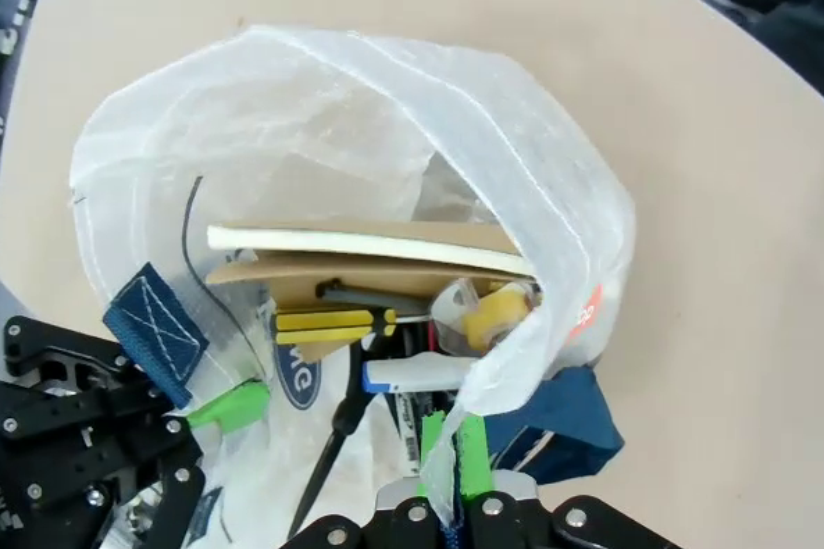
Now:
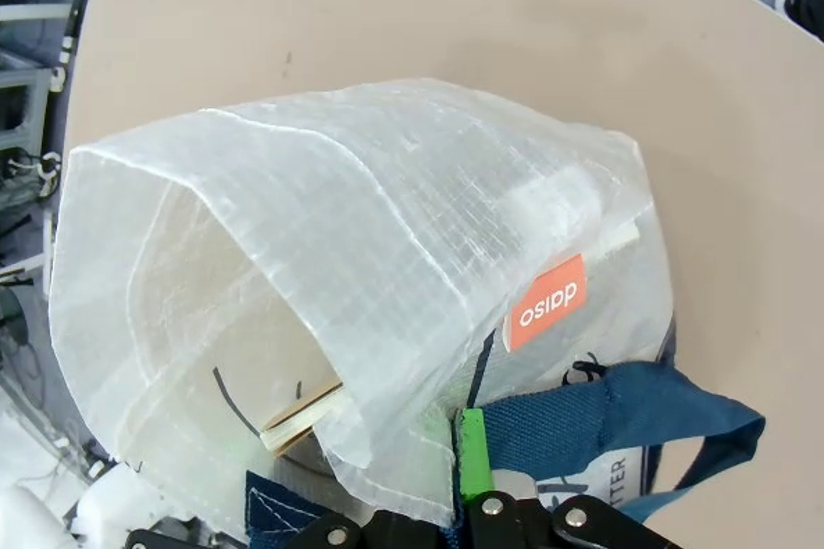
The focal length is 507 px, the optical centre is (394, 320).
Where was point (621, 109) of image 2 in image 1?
[559, 92]
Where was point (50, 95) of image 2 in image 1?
[0, 57]
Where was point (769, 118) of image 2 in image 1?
[701, 112]
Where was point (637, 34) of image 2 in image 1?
[581, 24]
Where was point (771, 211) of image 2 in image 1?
[698, 199]
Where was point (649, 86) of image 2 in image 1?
[588, 74]
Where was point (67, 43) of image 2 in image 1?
[23, 6]
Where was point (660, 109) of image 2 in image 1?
[596, 95]
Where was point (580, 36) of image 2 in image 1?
[526, 23]
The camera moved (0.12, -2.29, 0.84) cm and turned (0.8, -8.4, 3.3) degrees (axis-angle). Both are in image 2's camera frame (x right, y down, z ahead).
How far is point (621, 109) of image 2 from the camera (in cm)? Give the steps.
In image 1: (559, 92)
Lens distortion: too large to triangulate
Estimated depth ≈ 29.2 cm
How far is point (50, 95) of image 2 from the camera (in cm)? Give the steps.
In image 1: (0, 57)
Lens distortion: too large to triangulate
Estimated depth ≈ 211.0 cm
